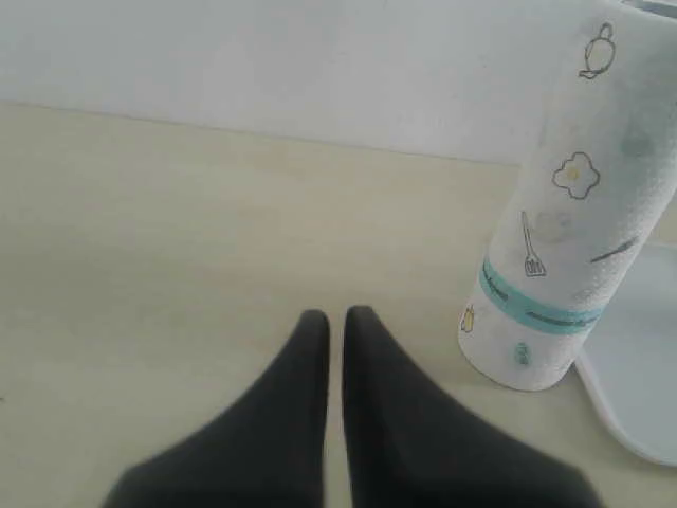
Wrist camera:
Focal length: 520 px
Tell me the distance between the camera and the paper towel roll at pixel <566, 222>. Don't guess: give "N/A" if it isn't shown. 28.9 cm
